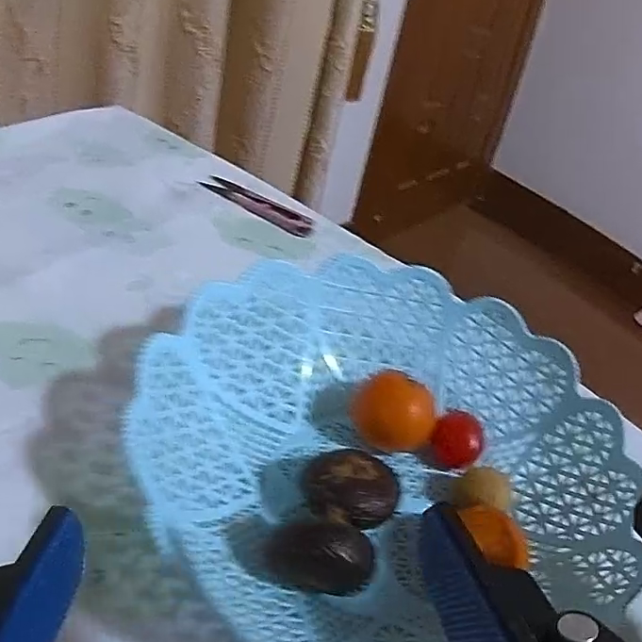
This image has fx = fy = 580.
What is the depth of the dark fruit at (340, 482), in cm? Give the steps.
Physical size ≈ 3.9 cm
Opposite edges: (304, 472), (398, 500)
Size in pixels = √((398 - 304)² + (500 - 472)²) = 98 px
Depth = focal length · physical size / size in pixels = 580 · 3.9 / 98 = 23.1 cm
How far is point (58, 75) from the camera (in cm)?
72.6
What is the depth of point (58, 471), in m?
0.237
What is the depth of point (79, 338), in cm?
29.8
